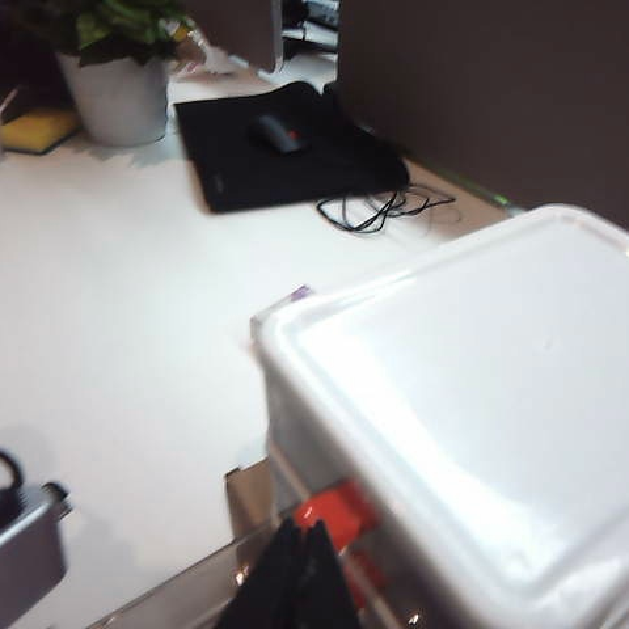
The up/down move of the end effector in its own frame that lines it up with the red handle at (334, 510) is 6.2 cm down.
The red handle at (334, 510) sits 17.9 cm from the camera.
